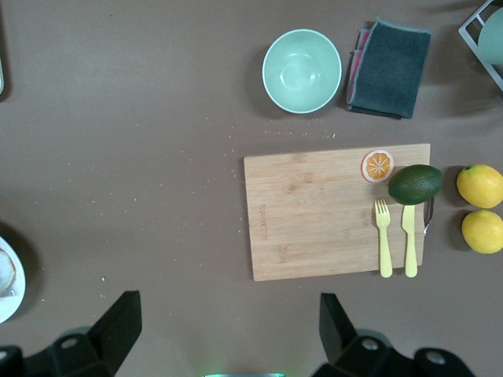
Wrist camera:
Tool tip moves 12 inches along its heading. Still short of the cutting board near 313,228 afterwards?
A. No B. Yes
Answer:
B.
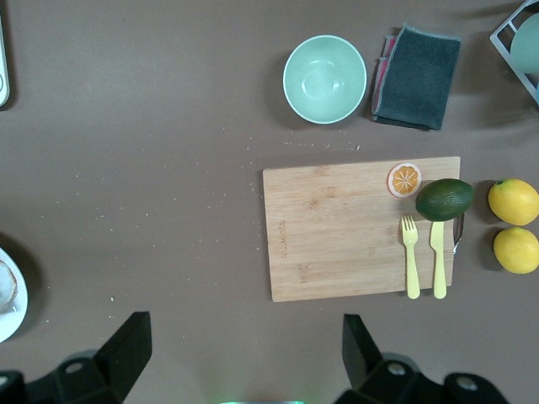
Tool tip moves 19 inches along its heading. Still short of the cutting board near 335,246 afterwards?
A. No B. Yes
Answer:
A.
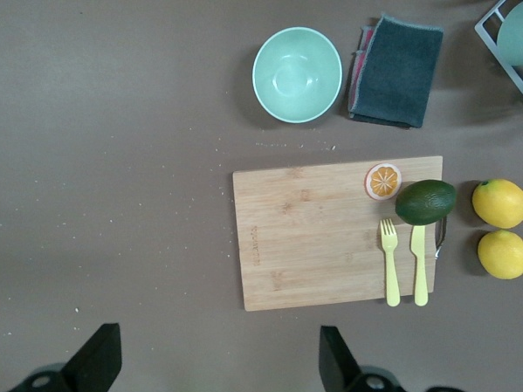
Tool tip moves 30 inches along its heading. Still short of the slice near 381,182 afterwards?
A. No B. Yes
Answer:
A.
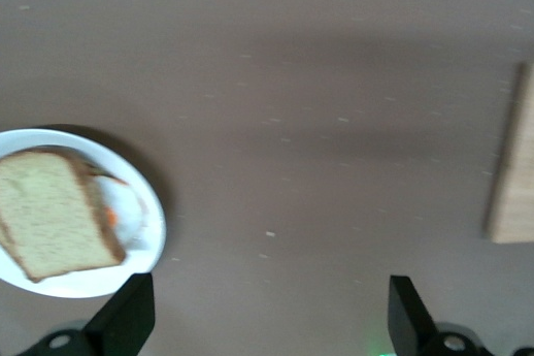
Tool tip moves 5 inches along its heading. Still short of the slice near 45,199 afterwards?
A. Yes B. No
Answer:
A.
